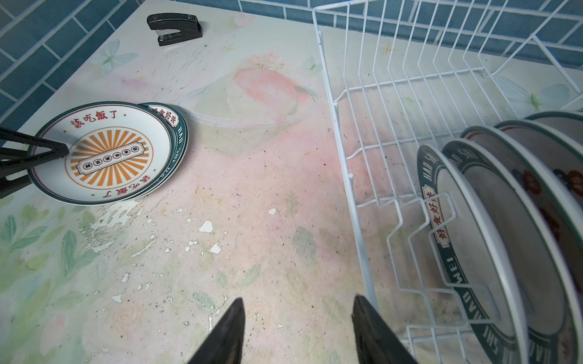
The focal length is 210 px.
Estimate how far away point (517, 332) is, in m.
0.115
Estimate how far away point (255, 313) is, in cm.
25.9
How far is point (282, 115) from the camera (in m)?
0.370
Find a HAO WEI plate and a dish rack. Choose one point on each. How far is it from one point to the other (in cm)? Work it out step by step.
HAO WEI plate: pixel (118, 139), depth ~ 34.6 cm
Dish rack: pixel (411, 73), depth ~ 37.6 cm
Gap in the image plane ~ 52.6 cm
Depth gap = 37.6 - 34.6 = 3.0 cm
Distance = sqrt(gap in the image plane**2 + depth gap**2) = sqrt(52.6**2 + 3.0**2) = 52.7 cm
